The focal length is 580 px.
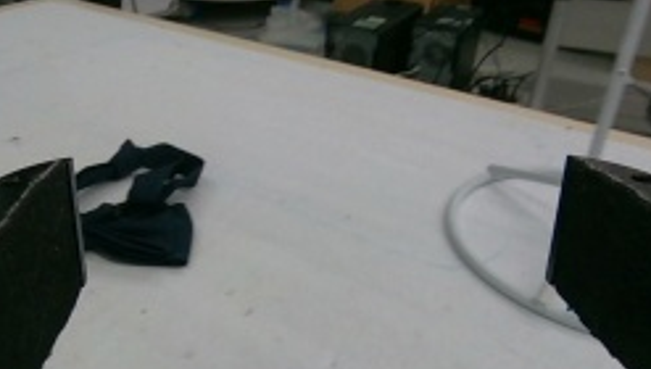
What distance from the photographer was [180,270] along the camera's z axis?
10.32 inches

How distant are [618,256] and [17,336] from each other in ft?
0.28

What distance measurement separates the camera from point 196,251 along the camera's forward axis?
0.28 metres

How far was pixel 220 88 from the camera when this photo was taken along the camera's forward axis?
45.3 centimetres

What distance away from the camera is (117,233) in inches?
10.40

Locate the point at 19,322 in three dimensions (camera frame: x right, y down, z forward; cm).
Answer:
(-4.1, 1.9, 7.2)

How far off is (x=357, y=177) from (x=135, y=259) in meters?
0.14

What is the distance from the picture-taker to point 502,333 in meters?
0.25

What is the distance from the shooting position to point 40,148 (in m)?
0.35

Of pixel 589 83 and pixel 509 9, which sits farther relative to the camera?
pixel 509 9

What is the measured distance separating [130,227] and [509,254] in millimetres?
184

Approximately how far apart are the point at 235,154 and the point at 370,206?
0.10m

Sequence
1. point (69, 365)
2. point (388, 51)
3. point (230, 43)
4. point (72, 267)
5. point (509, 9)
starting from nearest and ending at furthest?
point (72, 267)
point (69, 365)
point (230, 43)
point (388, 51)
point (509, 9)

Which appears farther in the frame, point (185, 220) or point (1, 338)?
point (185, 220)

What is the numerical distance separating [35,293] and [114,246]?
7.55 inches

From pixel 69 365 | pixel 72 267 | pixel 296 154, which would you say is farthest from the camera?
pixel 296 154

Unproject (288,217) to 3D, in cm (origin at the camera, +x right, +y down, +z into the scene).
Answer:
(-2.0, 1.7, 30.7)

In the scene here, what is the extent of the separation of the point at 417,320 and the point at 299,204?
98mm

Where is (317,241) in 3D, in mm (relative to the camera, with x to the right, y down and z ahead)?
(-5, 28, 291)

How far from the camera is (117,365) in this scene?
21.3 cm

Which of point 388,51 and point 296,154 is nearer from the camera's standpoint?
point 296,154

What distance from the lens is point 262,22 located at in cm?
286.2

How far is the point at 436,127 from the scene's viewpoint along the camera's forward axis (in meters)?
0.41
